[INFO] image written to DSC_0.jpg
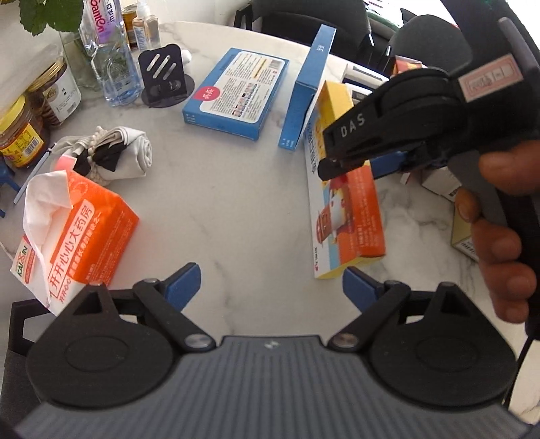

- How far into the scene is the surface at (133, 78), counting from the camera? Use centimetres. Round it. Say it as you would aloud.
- Twenty-nine centimetres
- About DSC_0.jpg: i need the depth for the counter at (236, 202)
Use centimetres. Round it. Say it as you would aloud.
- Twenty-seven centimetres
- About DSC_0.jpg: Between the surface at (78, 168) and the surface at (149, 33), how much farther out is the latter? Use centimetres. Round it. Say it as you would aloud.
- Ten centimetres
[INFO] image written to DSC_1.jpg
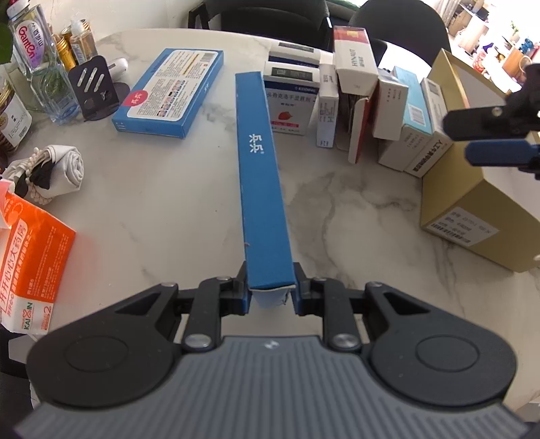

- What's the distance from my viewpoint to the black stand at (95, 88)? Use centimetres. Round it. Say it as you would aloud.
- Twenty-four centimetres
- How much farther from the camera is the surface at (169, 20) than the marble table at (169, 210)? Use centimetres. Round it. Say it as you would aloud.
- Thirty-six centimetres
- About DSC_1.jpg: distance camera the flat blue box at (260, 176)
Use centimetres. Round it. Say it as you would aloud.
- Thirteen centimetres
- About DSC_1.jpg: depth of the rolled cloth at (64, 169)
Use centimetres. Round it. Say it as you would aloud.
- Twenty centimetres
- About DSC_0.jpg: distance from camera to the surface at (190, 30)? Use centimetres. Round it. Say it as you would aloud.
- Forty-two centimetres
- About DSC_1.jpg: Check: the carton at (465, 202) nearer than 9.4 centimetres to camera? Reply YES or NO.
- NO
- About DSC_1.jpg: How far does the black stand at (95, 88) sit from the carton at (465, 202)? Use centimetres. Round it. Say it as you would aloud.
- Forty-five centimetres
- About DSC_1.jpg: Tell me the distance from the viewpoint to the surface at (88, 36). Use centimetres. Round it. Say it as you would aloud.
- Twenty-five centimetres
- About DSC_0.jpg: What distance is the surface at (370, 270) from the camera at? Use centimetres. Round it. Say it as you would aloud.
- Twenty-six centimetres
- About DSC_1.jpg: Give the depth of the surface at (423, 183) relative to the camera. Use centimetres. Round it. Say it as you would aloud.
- Twenty-eight centimetres
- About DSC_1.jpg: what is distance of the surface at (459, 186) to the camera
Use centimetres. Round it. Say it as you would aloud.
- Twenty centimetres
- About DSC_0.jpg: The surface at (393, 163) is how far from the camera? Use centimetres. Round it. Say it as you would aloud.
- Eighteen centimetres
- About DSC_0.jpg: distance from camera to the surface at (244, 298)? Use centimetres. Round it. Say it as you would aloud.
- Twenty-three centimetres
